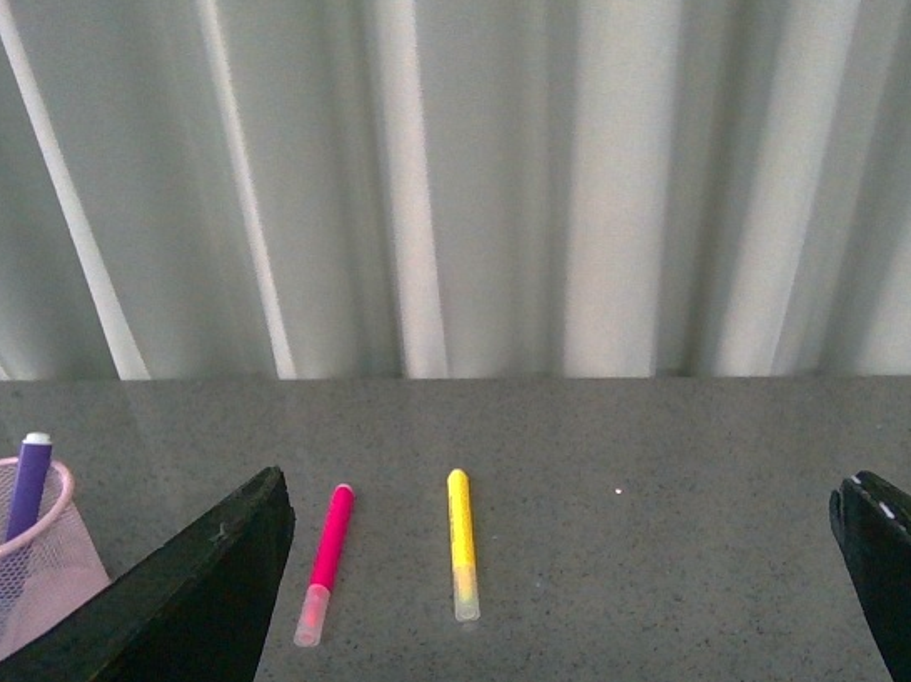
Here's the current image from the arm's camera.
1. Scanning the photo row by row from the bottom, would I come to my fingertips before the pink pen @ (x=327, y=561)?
no
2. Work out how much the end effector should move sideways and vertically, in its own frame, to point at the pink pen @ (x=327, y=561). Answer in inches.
left: 4.9 in / down: 11.1 in
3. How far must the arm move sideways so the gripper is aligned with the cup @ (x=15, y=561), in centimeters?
left: 25.9 cm
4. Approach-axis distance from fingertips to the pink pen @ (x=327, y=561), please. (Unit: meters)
0.237 m
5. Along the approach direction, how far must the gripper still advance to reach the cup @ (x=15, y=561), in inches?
6.4 in
